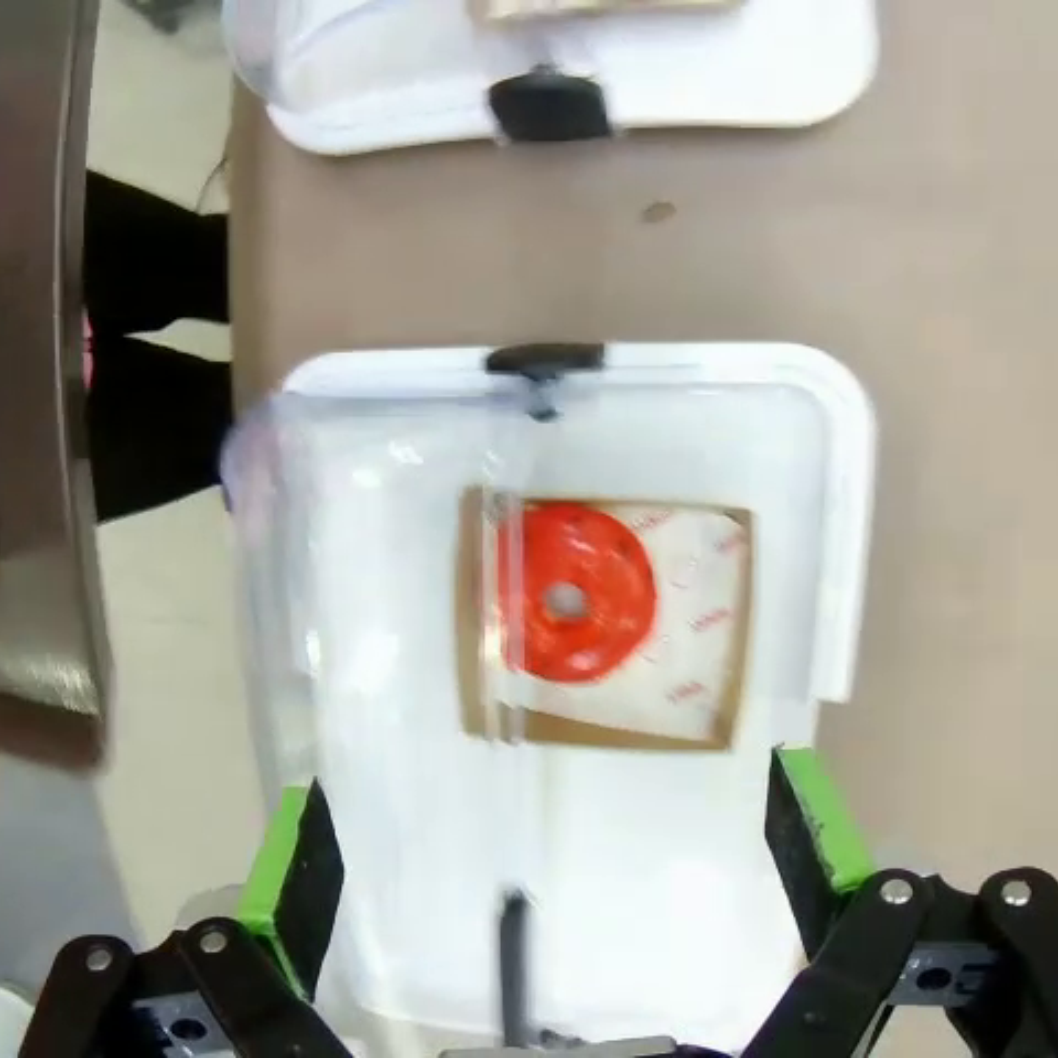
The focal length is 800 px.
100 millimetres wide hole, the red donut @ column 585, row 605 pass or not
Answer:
Yes.
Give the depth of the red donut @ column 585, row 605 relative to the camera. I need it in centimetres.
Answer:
About 38.8 centimetres.
